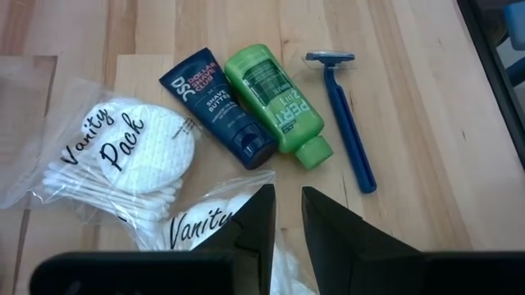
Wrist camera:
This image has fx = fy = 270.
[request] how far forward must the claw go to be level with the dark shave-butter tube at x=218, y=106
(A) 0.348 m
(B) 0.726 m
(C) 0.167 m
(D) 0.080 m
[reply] (D) 0.080 m
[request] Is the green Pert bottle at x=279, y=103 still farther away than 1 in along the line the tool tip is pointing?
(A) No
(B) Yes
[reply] (B) Yes
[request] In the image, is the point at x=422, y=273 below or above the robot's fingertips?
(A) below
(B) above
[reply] (A) below
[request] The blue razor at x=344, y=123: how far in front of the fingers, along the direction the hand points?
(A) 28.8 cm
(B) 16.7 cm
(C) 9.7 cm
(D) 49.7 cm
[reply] (C) 9.7 cm
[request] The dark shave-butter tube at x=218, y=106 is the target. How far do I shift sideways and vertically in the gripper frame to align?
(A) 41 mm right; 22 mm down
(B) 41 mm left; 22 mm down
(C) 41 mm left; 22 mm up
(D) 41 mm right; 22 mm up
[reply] (C) 41 mm left; 22 mm up
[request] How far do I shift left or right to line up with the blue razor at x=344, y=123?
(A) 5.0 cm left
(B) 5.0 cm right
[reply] (B) 5.0 cm right
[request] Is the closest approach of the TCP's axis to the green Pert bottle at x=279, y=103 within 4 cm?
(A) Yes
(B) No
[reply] (A) Yes
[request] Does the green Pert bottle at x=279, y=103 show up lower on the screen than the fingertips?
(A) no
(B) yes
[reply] (A) no
